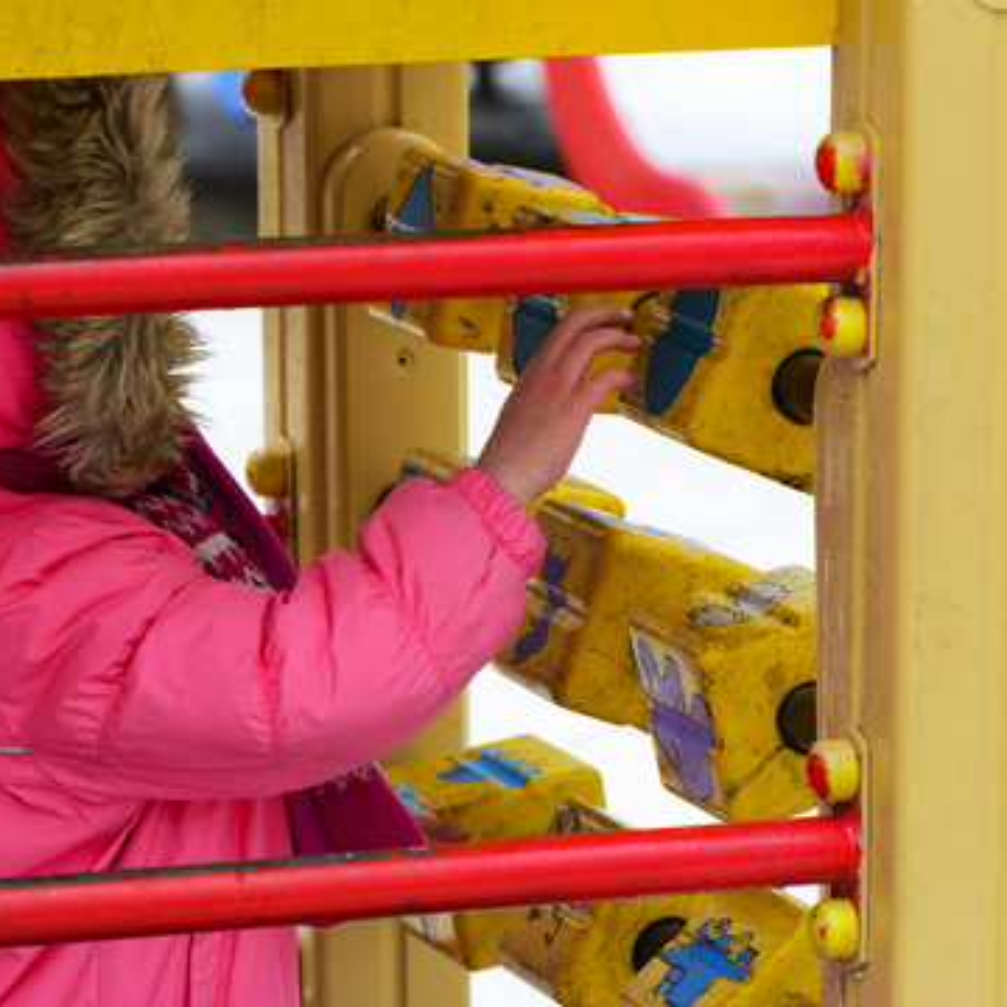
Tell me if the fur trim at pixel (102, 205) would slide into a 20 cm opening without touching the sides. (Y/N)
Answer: Y
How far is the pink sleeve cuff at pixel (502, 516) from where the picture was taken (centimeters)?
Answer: It's roughly 214.9 cm from the lens.
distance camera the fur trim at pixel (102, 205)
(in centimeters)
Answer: Somewhere near 220.0 cm.
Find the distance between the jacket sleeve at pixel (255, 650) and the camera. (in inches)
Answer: The depth is 84.2 in.
